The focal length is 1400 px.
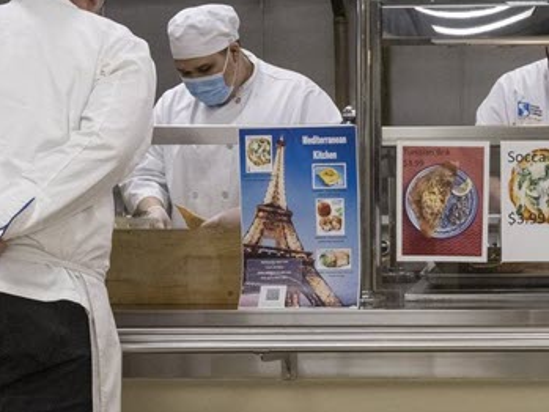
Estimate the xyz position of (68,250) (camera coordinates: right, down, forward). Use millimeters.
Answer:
(-353, 77, 2552)

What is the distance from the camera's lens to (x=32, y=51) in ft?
8.39

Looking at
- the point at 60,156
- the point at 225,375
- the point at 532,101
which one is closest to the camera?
the point at 60,156

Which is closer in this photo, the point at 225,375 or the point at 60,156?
the point at 60,156

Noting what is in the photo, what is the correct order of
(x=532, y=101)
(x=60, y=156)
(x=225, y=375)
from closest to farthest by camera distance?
(x=60, y=156) → (x=225, y=375) → (x=532, y=101)

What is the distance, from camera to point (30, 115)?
253cm

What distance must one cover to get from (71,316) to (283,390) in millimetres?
568

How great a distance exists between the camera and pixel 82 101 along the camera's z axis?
2.56 m

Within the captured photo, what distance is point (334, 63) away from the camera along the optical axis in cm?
569

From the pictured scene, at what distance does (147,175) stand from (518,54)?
1198mm

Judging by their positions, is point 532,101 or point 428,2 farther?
point 532,101

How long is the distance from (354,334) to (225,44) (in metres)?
1.52

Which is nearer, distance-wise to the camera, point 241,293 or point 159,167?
point 241,293

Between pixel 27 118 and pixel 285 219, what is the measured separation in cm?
60

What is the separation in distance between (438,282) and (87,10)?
90 centimetres

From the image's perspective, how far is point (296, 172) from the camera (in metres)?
2.87

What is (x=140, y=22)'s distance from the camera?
19.0ft

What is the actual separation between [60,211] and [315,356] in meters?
0.68

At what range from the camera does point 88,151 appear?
2.48 metres

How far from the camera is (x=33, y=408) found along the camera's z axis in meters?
2.54

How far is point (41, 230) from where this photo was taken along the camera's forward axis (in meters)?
2.52

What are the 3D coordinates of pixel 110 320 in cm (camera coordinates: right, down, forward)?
(-29, 21, 264)

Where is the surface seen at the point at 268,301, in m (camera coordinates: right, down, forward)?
(-0.01, 0.19, 2.89)
